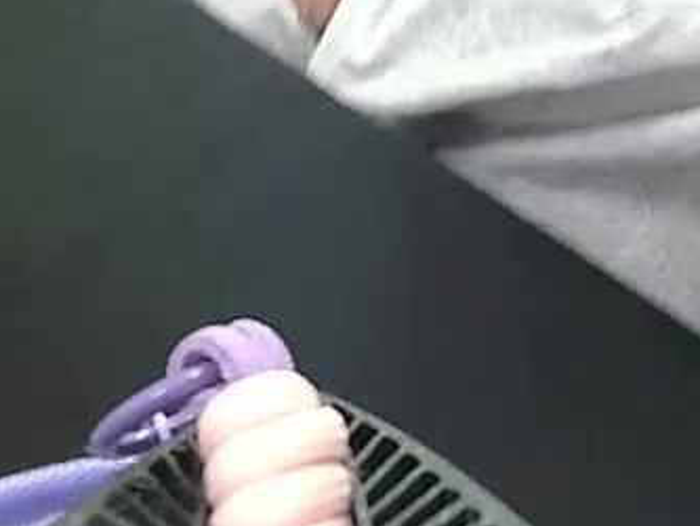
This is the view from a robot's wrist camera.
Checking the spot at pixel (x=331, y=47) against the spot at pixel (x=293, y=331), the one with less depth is the spot at pixel (x=293, y=331).
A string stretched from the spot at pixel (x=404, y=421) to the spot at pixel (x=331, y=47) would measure 28.0 centimetres.
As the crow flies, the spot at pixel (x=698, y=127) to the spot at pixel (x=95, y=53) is 32.5 centimetres.
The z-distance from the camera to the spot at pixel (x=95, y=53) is 53.2 centimetres.
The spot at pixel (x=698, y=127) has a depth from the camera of 46.5 centimetres.
